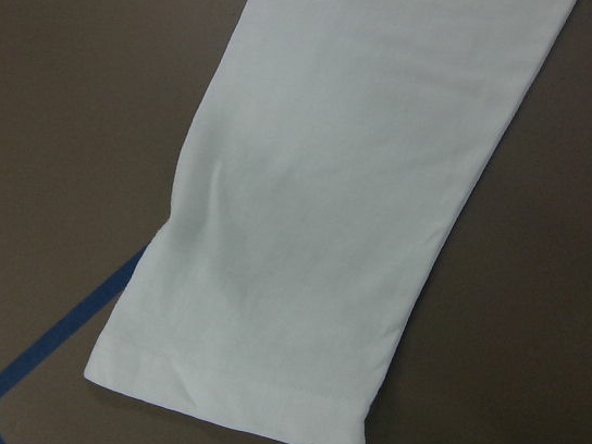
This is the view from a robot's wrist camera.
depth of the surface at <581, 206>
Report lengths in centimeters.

24.8 cm

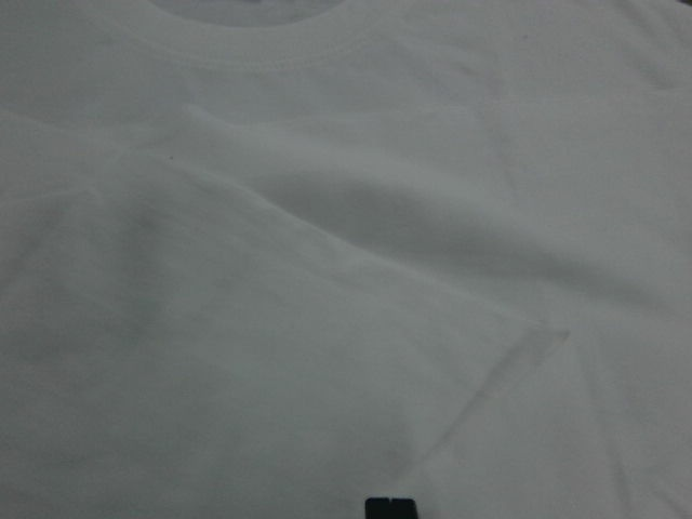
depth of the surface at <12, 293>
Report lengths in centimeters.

16.9 cm

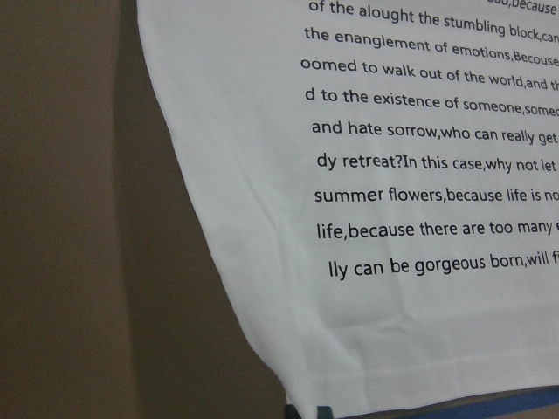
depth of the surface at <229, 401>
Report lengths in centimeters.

20.7 cm

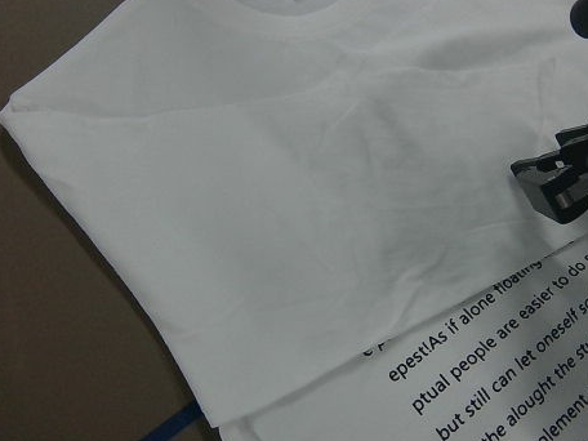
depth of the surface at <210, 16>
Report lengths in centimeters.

47.4 cm

